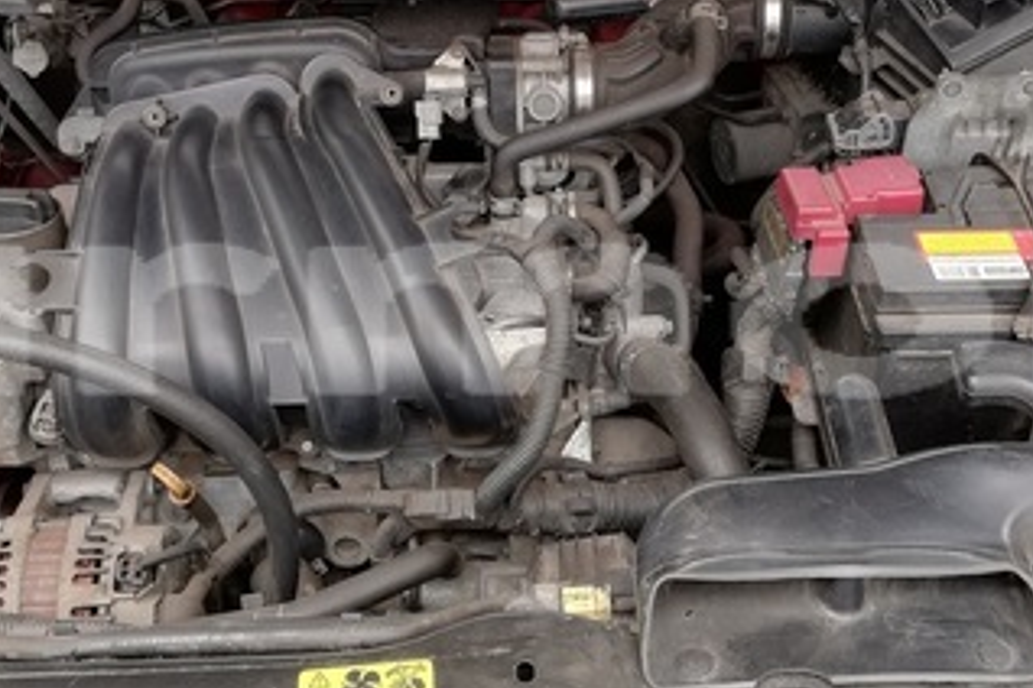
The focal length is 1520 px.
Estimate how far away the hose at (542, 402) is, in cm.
98.0
